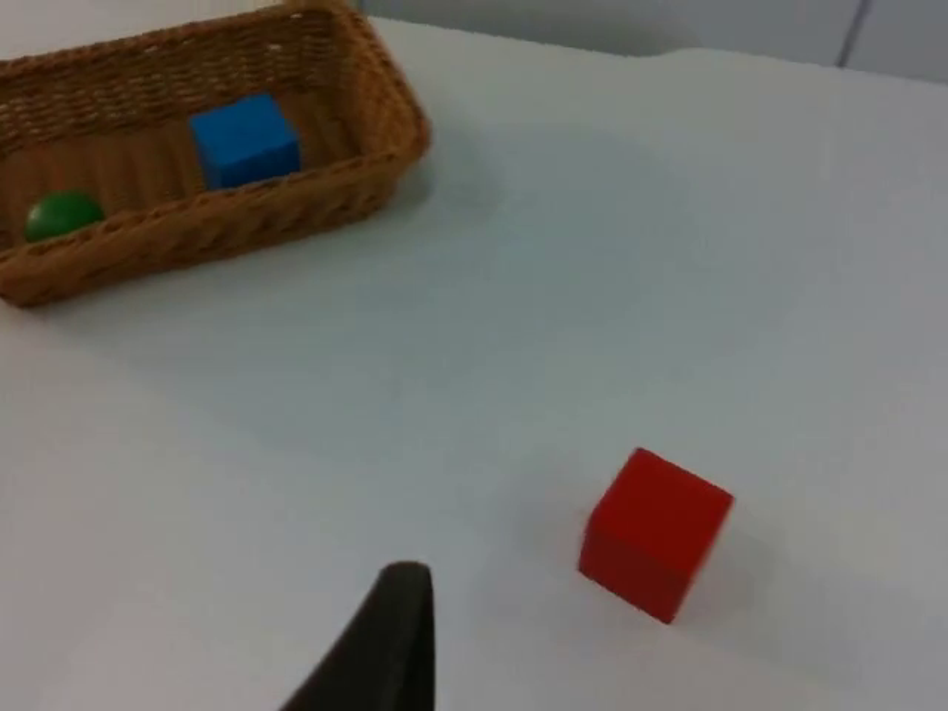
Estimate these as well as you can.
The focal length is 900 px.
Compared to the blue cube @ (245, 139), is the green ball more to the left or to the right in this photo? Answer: Left.
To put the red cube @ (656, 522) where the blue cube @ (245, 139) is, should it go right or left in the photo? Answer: Left.
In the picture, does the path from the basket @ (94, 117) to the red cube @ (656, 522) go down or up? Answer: Down.
